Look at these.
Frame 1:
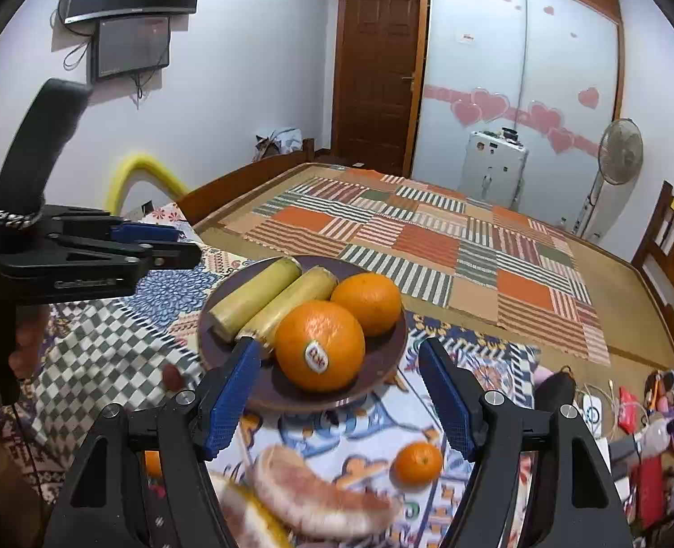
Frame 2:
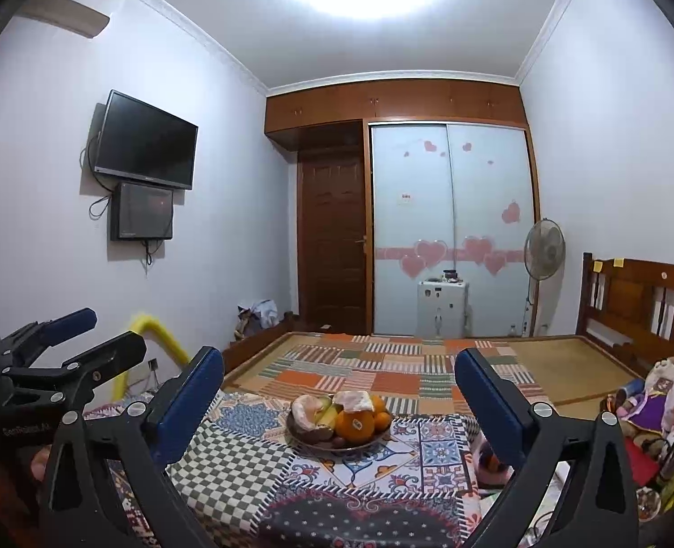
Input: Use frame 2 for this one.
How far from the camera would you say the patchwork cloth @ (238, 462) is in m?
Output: 0.35 m
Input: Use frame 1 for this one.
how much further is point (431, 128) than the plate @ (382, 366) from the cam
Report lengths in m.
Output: 1.49 m
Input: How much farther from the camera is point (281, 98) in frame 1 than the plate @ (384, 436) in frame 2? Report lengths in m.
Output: 1.39 m
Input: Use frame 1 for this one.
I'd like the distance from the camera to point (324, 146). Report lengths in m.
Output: 2.72 m
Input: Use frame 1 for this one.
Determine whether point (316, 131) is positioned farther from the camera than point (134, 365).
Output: yes
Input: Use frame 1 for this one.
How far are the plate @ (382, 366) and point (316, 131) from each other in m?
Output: 2.74 m
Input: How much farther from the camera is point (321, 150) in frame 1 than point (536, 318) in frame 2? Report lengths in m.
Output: 0.93 m
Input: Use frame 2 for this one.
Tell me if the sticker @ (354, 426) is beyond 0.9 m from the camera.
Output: no
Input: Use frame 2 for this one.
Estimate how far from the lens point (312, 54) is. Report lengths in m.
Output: 1.82 m
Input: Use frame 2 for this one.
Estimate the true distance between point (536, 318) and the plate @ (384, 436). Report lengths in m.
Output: 2.06 m
